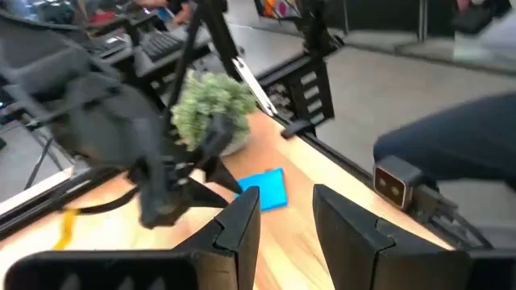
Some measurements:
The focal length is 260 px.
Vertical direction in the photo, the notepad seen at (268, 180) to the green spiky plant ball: up.
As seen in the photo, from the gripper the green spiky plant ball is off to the left.
